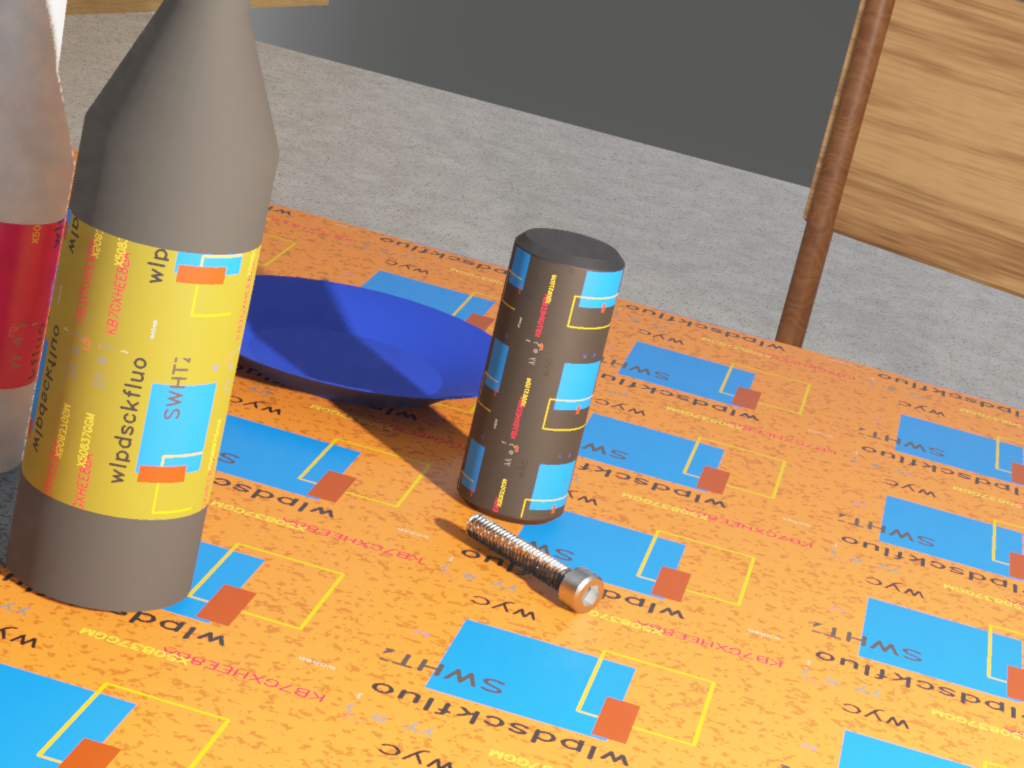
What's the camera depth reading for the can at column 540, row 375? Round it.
117 centimeters.
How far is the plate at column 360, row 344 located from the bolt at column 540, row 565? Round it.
31 centimeters.
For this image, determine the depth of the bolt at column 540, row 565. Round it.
113 centimeters.
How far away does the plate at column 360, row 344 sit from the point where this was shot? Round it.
140 centimeters.
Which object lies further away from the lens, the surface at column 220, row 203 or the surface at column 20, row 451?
The surface at column 20, row 451.
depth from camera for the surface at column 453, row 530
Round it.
117 centimeters.
